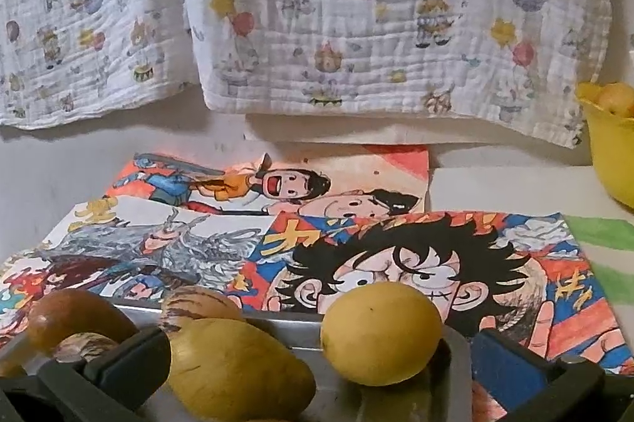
**Moving the center of a region of interest from the brown fruit at (59, 314) over to the yellow fruit at (379, 334), is the horizontal move to the left or right?**
right

**Knock the brown fruit at (59, 314) into the yellow fruit at (379, 334): which way does the yellow fruit at (379, 334) go on camera, left or right?**
right

